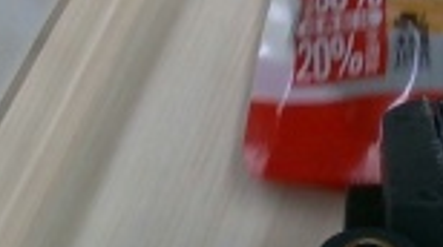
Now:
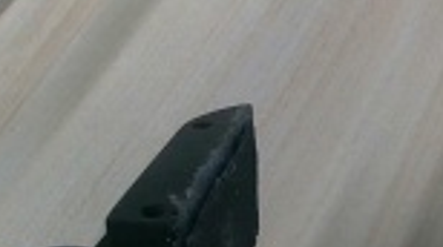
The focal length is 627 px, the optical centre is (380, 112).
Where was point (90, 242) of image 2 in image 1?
out of view
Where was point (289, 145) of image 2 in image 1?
out of view
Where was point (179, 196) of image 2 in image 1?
on the gripper
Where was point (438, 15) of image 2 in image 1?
out of view
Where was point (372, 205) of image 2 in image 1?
out of view
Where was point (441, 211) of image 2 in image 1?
out of view
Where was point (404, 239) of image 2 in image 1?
out of view
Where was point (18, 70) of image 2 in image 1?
out of view
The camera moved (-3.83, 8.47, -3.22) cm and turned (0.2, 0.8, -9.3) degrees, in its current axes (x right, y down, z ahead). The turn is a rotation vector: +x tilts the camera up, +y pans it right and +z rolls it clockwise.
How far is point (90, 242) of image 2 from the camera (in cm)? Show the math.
Match in image 1: out of view, so can't triangulate
Estimated depth ~ 13.1 cm
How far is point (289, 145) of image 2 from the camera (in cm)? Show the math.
Match in image 1: out of view, so can't triangulate
Estimated depth ~ 14.3 cm
